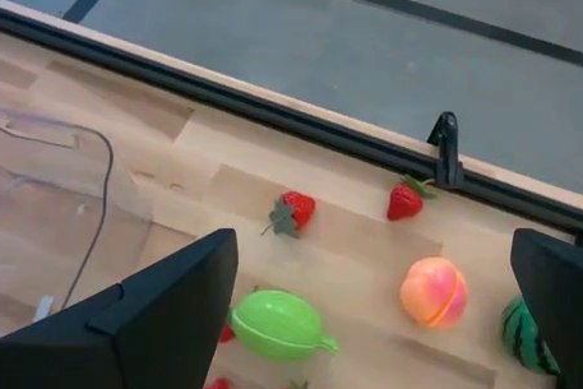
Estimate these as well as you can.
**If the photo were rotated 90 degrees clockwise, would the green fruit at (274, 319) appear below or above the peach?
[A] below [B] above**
B

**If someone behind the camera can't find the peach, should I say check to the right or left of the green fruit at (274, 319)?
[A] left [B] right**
B

